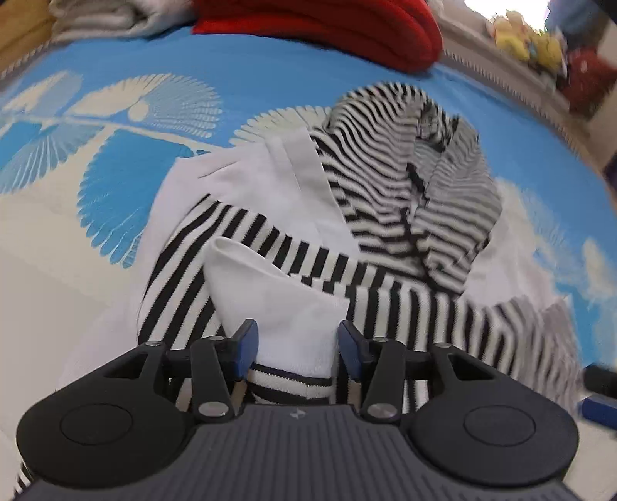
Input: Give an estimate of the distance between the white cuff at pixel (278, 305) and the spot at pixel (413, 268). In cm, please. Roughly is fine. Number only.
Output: 13
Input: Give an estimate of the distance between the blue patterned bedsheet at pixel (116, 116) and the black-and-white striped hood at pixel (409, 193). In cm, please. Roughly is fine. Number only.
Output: 39
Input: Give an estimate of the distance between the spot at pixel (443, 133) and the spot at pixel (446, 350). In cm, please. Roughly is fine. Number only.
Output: 37
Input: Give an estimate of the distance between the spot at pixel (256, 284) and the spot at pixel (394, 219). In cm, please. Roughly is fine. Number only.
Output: 15
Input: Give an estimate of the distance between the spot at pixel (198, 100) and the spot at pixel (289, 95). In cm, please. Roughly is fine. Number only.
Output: 13
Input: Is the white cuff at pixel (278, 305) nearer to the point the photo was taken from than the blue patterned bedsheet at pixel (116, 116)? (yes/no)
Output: Yes.
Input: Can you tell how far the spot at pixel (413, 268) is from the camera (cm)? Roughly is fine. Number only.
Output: 23
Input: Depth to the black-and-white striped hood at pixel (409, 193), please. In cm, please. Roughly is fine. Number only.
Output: 28
